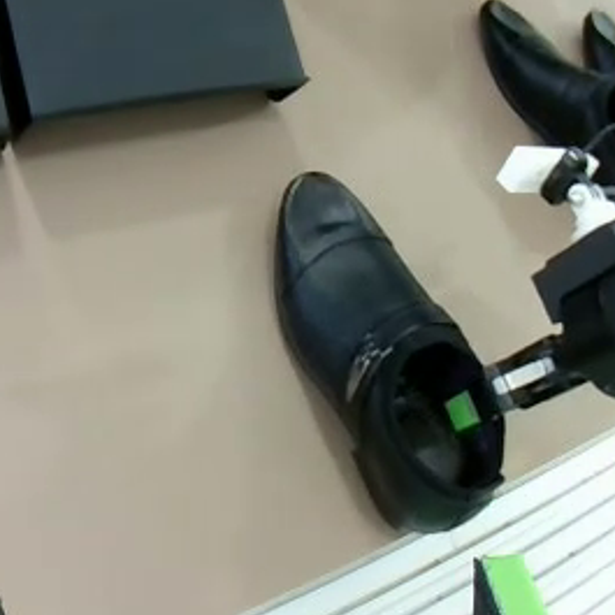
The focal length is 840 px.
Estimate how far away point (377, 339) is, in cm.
53.2
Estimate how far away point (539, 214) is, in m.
0.73
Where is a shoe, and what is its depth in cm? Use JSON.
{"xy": [379, 346], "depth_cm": 52.6}
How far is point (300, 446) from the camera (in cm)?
58.1
